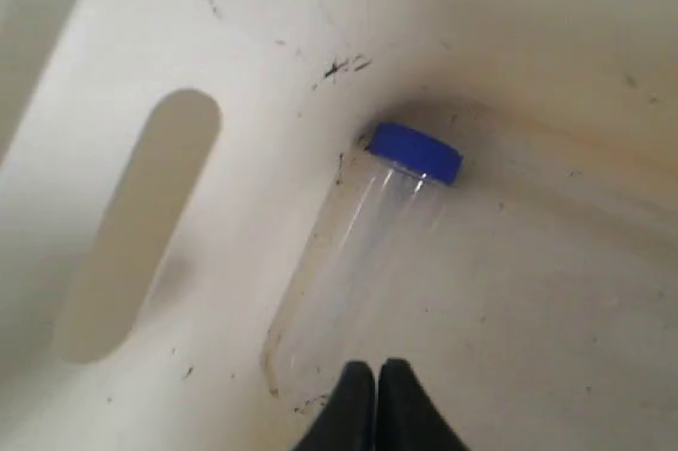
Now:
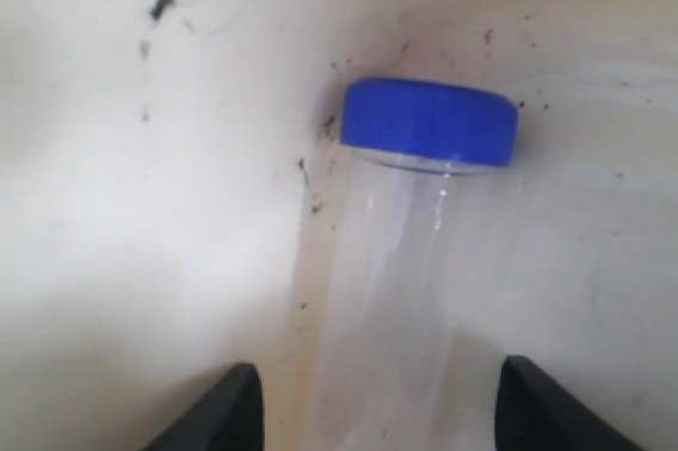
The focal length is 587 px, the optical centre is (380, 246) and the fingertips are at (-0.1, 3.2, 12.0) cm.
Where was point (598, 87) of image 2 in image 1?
[501, 159]
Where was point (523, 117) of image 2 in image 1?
[466, 160]
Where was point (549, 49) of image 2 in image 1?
[484, 131]
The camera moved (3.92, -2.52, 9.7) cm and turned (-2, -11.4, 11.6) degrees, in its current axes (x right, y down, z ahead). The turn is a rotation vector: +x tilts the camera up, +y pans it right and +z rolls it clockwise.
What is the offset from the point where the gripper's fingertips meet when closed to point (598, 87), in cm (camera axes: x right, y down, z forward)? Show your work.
Match in image 1: (501, 159)
Lens distortion: small
Corrected for the turn = (501, 159) rotated by (2, 11.4, -11.6) degrees = (606, 96)
Disparity in y = 96 − 87 = 9 px, too small to triangulate
Estimated depth ≈ 10.0 cm
Right of the camera = (x − centre x) × depth ÷ focal length = (598 − 380) × 10.0 ÷ 587 = 3.7 cm
Down from the camera = (y − centre y) × depth ÷ focal length = (87 − 246) × 10.0 ÷ 587 = -2.7 cm
From the fingertips = (right, down, depth) − fingertips = (3.7, -2.7, 10.0) − (-0.1, 3.2, 12.0) = (3.8, -5.9, -2.0) cm
Would closing now pinch that exact spot? no
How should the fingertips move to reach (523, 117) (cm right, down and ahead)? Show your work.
Match in image 1: (466, 160)
Lens distortion: small
Corrected for the turn = (466, 160) rotated by (2, 11.4, -11.6) degrees = (568, 106)
Disparity in x = 568 − 523 = 45 px
Pixels from centre = 568 − 380 = 188 px
Depth = (focal length × move right − pixels from centre × move ahead) ÷ disparity = (587 × 3.92 − 188 × 9.7) ÷ 45 = (2301.04 − 1823.6) ÷ 45 = 477.44 ÷ 45 = 10.6 cm
Right of the camera = (x − centre x) × depth ÷ focal length = (523 − 380) × 10.6 ÷ 587 = 2.6 cm
Down from the camera = (y − centre y) × depth ÷ focal length = (117 − 246) × 10.6 ÷ 587 = -2.3 cm
From the fingertips = (right, down, depth) − fingertips = (2.6, -2.3, 10.6) − (-0.1, 3.2, 12.0) = (2.7, -5.5, -1.4) cm
Would closing now pinch that exact spot? no
